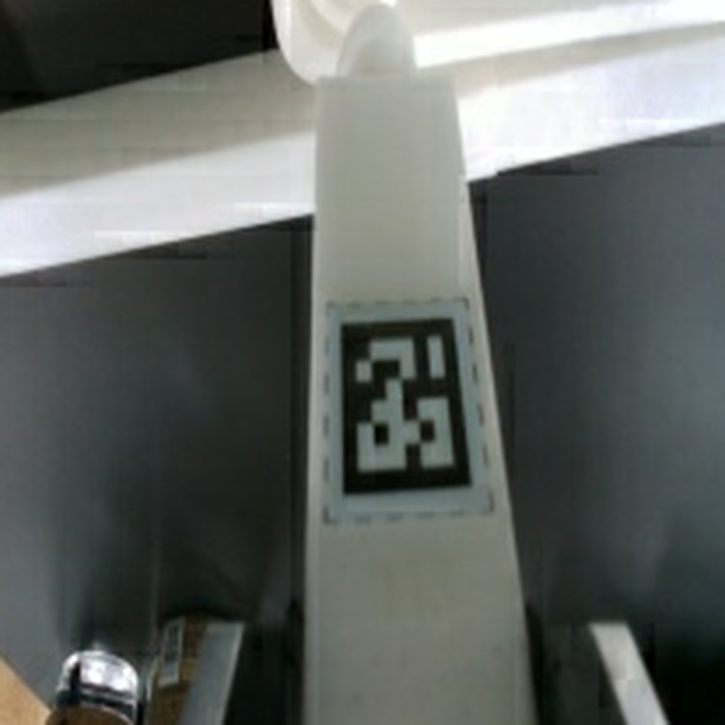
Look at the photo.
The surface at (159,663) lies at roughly 0.401 m from the camera.
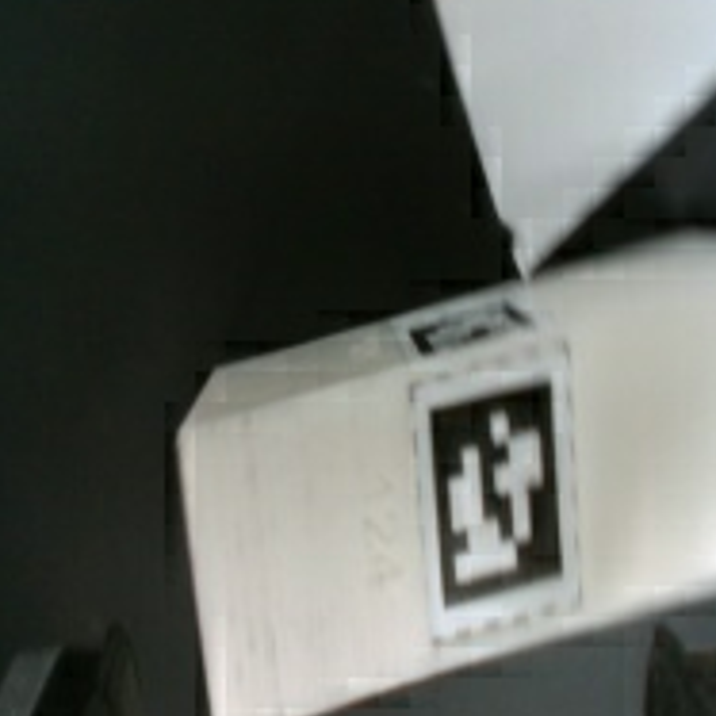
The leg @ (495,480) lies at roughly 0.099 m from the camera.
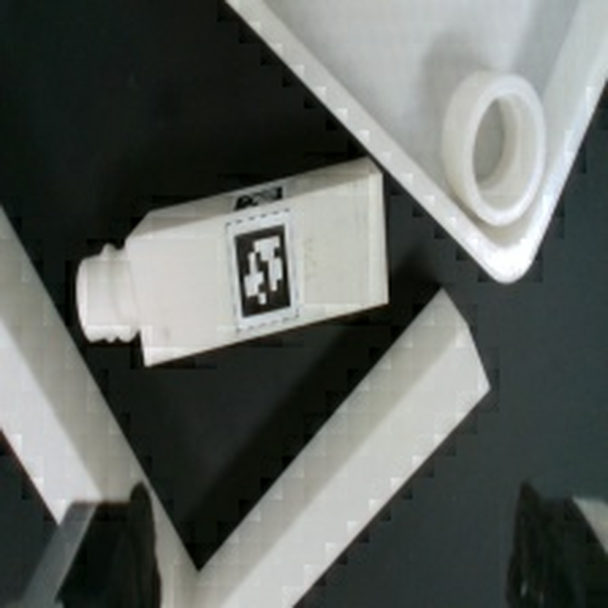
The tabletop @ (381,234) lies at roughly 0.169 m from the camera.
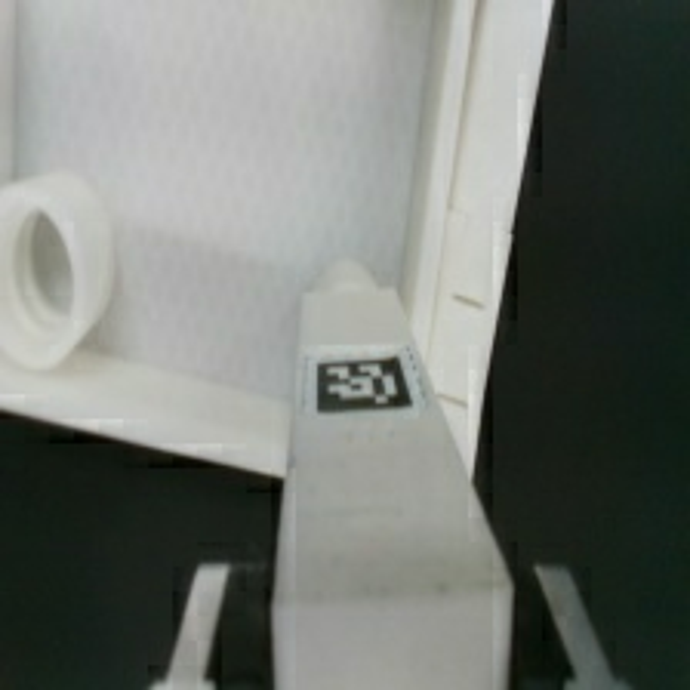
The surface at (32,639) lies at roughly 0.203 m from the camera.
